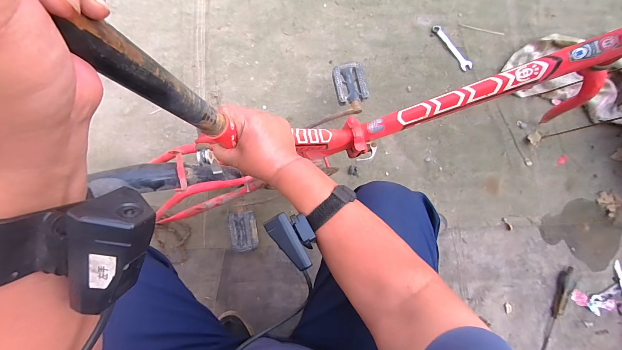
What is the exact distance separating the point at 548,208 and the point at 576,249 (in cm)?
11.8

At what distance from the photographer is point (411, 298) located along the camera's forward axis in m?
0.249

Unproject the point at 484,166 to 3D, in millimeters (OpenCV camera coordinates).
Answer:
(452, -21, 713)

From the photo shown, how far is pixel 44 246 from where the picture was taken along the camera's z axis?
137mm

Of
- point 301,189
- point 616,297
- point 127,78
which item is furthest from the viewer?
point 616,297

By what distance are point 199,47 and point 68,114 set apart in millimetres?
732

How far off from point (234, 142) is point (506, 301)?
74.7 centimetres

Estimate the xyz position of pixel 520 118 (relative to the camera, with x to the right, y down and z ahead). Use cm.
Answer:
(56.0, -15.1, 73.1)

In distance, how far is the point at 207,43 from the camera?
74.9 cm

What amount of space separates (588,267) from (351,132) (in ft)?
2.279

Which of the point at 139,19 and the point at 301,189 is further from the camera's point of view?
the point at 139,19

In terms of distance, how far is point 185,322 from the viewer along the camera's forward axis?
409 millimetres

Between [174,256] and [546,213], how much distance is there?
0.956 m

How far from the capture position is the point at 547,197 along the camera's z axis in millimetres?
697

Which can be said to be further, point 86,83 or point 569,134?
point 569,134

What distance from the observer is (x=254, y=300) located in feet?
2.226

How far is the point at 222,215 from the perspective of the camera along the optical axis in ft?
2.344

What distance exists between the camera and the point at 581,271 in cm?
66.2

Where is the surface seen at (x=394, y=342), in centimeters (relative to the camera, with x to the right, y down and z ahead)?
(7.3, 14.7, 24.1)

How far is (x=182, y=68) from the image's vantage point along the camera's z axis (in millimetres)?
750

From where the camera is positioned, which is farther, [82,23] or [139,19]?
[139,19]

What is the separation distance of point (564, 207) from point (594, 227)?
0.076 m

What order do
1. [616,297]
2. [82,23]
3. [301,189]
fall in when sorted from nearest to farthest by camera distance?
[82,23], [301,189], [616,297]
